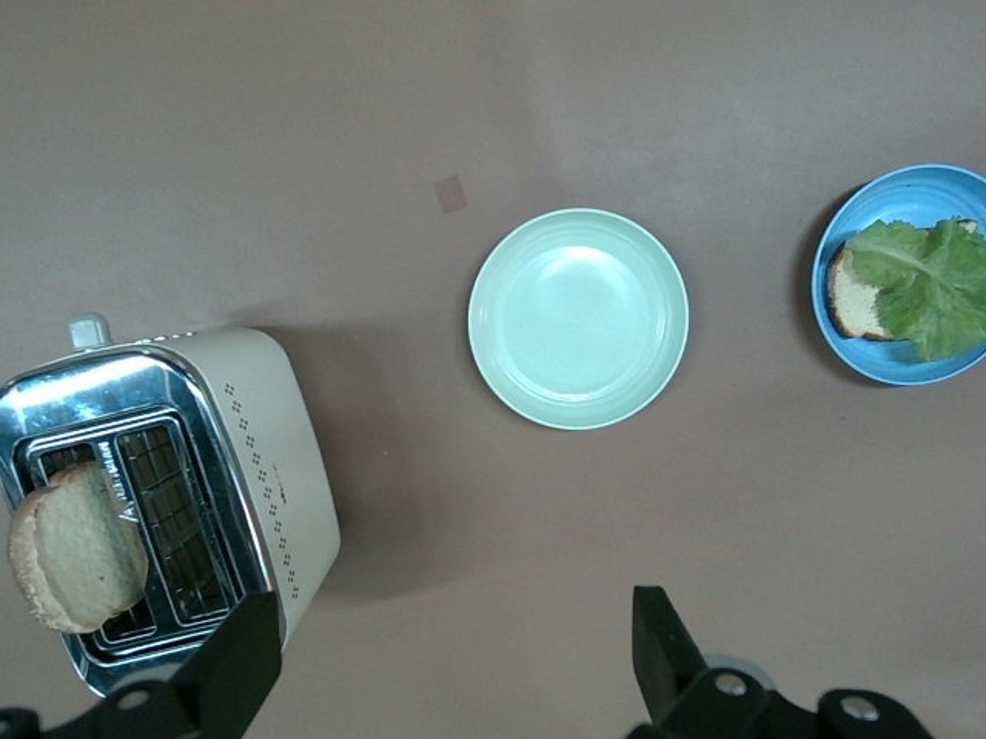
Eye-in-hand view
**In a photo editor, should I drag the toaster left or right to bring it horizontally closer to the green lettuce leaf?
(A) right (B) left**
A

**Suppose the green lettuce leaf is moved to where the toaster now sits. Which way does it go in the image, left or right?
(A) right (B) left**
B

